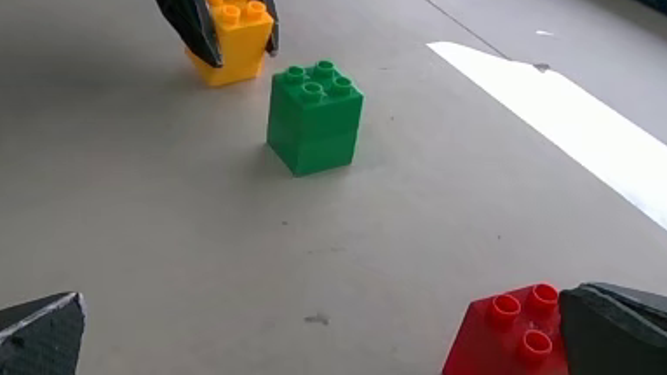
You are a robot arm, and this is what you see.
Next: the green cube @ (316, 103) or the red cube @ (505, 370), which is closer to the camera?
The red cube is nearer.
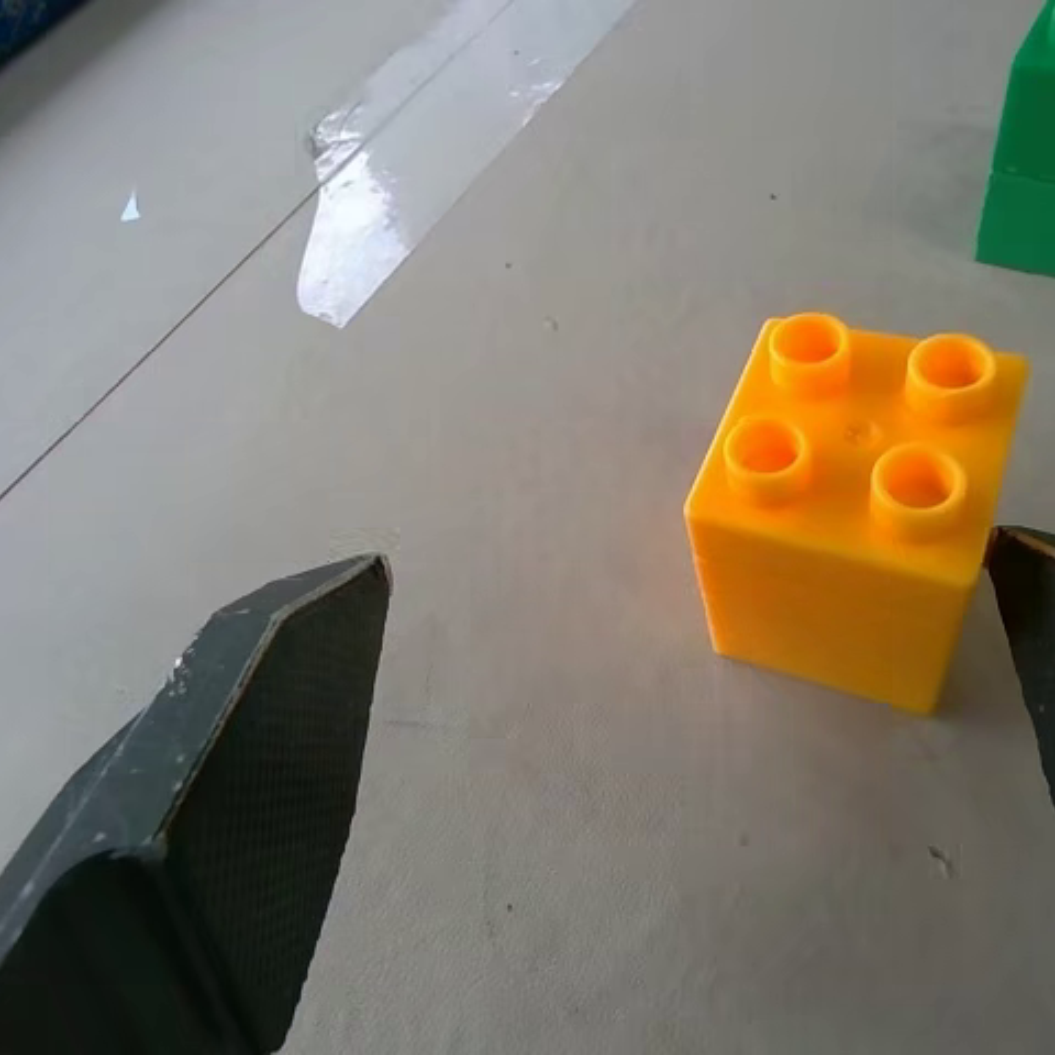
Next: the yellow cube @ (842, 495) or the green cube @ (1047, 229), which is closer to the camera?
The yellow cube is nearer.
